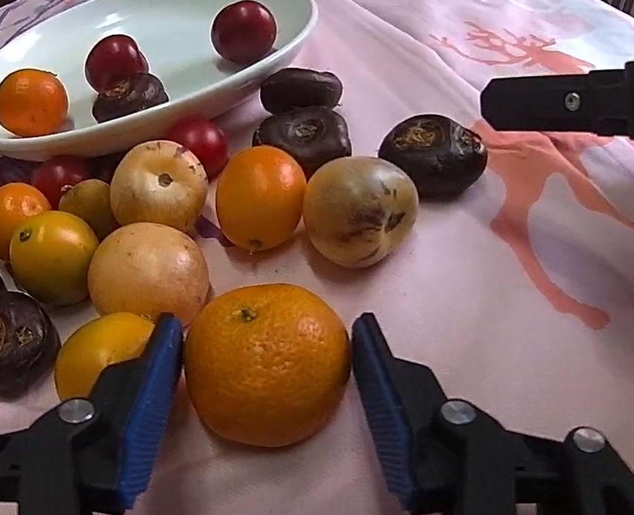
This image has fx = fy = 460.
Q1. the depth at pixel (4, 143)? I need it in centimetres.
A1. 18.1 cm.

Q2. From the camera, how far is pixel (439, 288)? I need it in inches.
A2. 6.1 in.

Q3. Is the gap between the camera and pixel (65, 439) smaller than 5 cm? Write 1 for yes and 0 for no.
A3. 0

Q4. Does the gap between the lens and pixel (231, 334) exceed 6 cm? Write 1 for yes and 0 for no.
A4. 1

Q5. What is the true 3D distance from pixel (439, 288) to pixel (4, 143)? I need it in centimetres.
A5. 20.9 cm.

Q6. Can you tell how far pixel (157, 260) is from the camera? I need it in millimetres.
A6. 142 mm.

